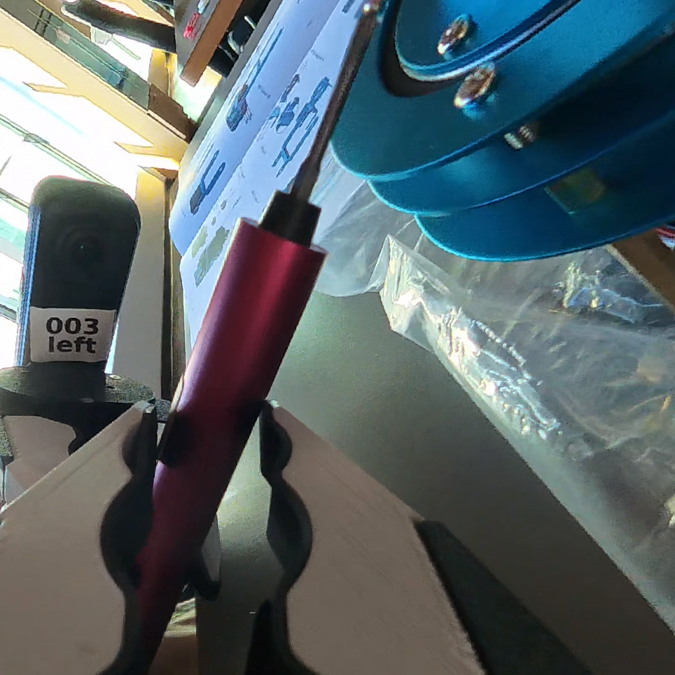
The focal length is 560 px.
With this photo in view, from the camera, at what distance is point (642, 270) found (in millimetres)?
128

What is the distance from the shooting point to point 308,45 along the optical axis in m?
0.48

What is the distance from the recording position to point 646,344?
14.4 centimetres

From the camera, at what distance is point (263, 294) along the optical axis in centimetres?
12.0

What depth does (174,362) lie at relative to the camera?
8.777 feet

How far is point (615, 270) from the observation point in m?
0.16

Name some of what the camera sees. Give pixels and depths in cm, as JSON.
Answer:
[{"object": "blue disc assembly", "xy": [629, 84], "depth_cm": 9.8}]

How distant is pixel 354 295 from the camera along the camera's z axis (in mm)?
253

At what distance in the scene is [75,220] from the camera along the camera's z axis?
22.5cm
